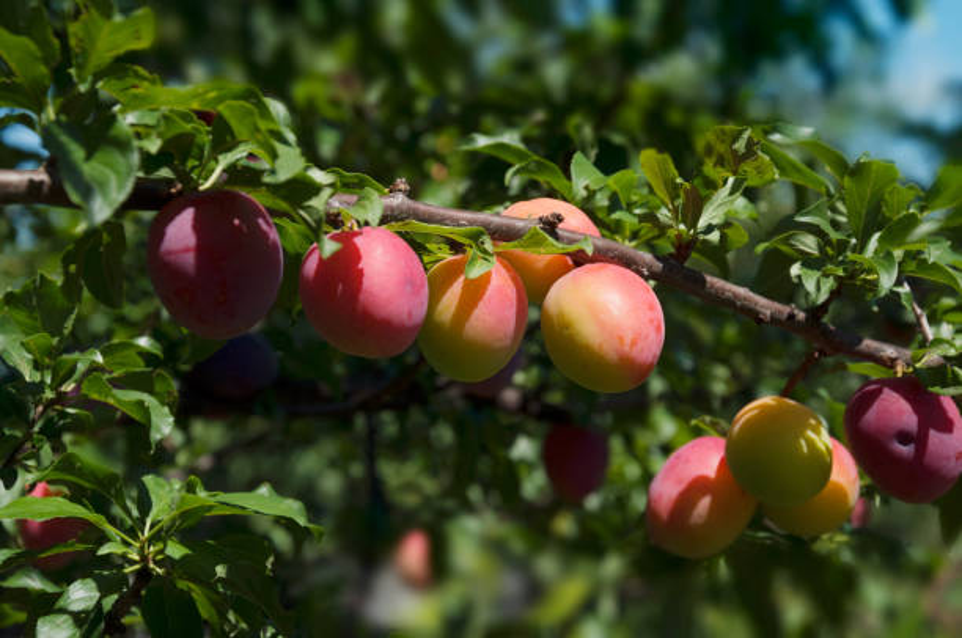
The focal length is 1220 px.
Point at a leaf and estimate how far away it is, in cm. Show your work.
Pixel: (95, 162)
Edges: (77, 123), (113, 209)
Apparent size = sqrt((113 - 77)**2 + (209 - 123)**2) = 93 px
True size ~ 2.3 cm
Distance = focal length * true size / apparent size = 1220 * 2.3 / 93 = 30.2 cm
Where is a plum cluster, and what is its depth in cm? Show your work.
Pixel: (407, 299)
Edges: (148, 256), (662, 332)
Apparent size = sqrt((662 - 148)**2 + (332 - 256)**2) = 520 px
True size ~ 14.7 cm
Distance = focal length * true size / apparent size = 1220 * 14.7 / 520 = 34.5 cm
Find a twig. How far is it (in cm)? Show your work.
Pixel: (920, 316)
Edges: (906, 280), (929, 343)
Apparent size = sqrt((929 - 906)**2 + (343 - 280)**2) = 67 px
True size ~ 2.2 cm
Distance = focal length * true size / apparent size = 1220 * 2.2 / 67 = 40.1 cm
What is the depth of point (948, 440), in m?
0.399
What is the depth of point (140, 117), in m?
0.320
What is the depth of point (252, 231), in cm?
33.0
